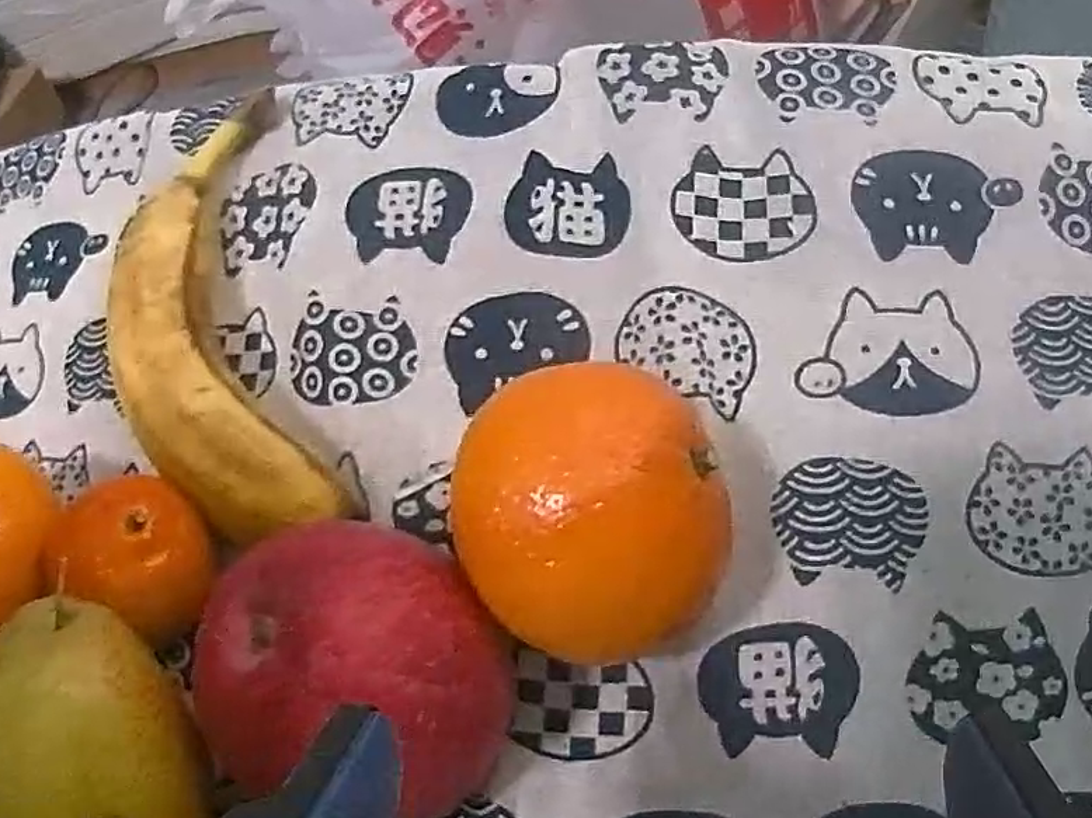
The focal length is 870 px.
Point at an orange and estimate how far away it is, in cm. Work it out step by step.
Location: (591, 511)
Endpoints: (590, 362), (590, 664)
Span in pixels = 664 − 362 = 302 px
Actual span ≈ 6.2 cm
Distance = focal length × actual span ÷ span in pixels = 870 × 6.2 ÷ 302 = 17.9 cm
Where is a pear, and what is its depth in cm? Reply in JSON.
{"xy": [70, 728], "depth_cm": 14.3}
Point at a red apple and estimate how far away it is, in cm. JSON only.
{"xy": [351, 655], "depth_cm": 15.2}
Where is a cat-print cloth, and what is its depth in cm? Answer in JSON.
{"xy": [990, 504], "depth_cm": 21.0}
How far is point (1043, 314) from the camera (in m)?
0.222
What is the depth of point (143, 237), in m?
0.217
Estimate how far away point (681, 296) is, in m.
0.226
